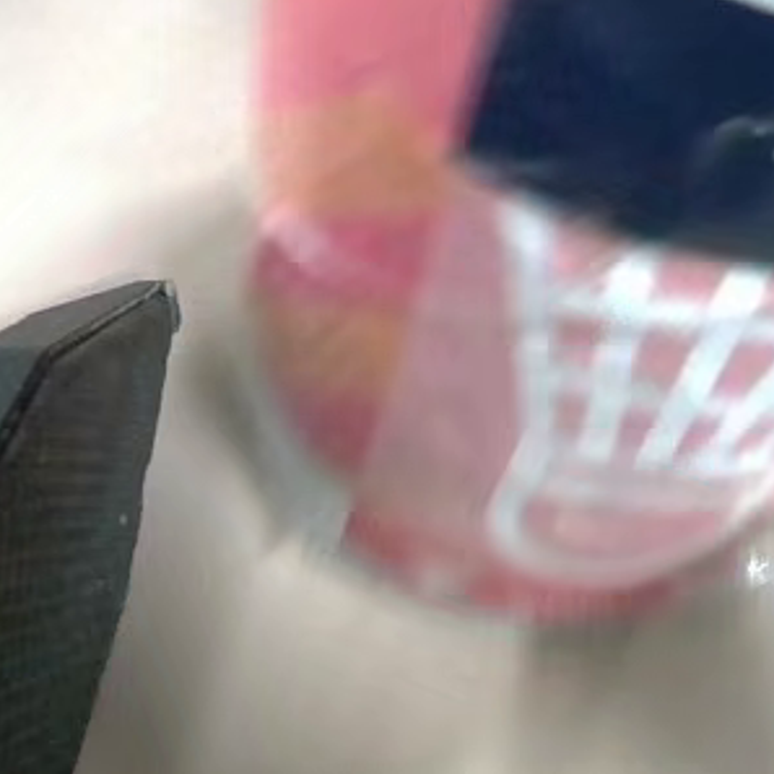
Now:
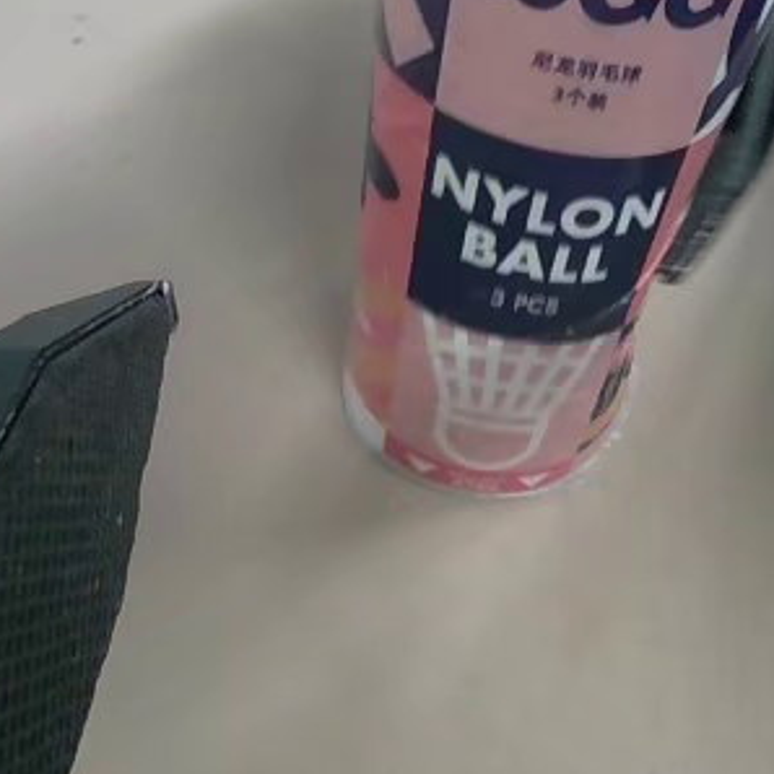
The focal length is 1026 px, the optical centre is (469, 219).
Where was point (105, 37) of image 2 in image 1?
out of view
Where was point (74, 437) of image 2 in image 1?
on the gripper
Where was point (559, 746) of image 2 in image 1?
out of view
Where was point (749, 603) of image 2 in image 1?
out of view
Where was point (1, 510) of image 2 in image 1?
on the gripper
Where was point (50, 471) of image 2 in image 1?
on the gripper
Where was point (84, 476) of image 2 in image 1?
on the gripper
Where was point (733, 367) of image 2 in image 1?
out of view
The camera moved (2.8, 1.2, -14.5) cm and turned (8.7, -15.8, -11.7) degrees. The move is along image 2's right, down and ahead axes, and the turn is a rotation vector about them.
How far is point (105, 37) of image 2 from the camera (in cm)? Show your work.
In image 1: out of view, so can't triangulate
Depth by eye ≈ 31.3 cm
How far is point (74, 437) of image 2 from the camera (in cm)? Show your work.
In image 1: it moves with the camera, so can't triangulate
Depth by eye ≈ 7.8 cm
